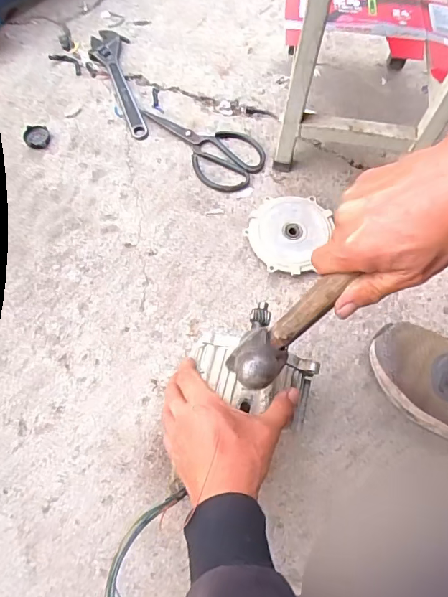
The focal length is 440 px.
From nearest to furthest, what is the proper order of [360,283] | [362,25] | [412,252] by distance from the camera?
[412,252] < [360,283] < [362,25]

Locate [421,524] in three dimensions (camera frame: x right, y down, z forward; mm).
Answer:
(218, 250, 482)

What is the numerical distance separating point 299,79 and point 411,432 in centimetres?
45.2

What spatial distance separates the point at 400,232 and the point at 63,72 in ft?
2.221

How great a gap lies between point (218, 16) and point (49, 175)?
44.5 centimetres

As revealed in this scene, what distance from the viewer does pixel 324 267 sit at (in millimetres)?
324

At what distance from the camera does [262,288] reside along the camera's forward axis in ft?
2.001

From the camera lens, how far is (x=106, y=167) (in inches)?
26.35

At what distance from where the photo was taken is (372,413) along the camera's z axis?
1.788ft

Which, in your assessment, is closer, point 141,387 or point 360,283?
point 360,283

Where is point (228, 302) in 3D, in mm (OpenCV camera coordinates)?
(6, 5, 598)

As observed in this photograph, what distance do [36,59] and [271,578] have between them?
829 mm

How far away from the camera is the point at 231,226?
64.2 cm

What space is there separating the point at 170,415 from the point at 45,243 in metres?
0.336

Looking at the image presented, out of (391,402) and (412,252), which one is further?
(391,402)

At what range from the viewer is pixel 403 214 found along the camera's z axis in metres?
0.283

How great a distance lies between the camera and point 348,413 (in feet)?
1.781

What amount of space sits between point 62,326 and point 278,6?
71.7cm

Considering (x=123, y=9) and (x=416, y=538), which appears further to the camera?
(x=123, y=9)

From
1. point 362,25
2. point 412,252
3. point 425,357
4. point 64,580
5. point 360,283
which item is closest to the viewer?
point 412,252

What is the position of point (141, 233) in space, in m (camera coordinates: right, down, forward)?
(-0.119, -0.094, 0.630)

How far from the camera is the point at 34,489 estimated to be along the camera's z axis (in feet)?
1.626

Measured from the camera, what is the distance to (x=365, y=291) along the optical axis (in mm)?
315
